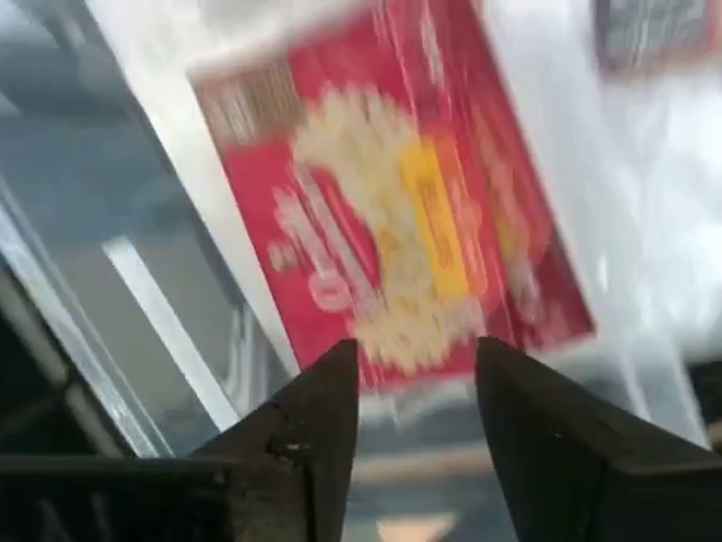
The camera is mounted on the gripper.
**Depth to the topmost bag at (403, 204), please.**
Approx. 18.1 cm.

**Check which of the point at (32, 48) and the point at (39, 390) is farther from the camera.**
The point at (39, 390).

**What's the camera's distance to the point at (706, 213)?**
Approx. 22.0 cm.

**Is the point at (60, 160) out past 43 cm from the camera? (Y/N)**
N.

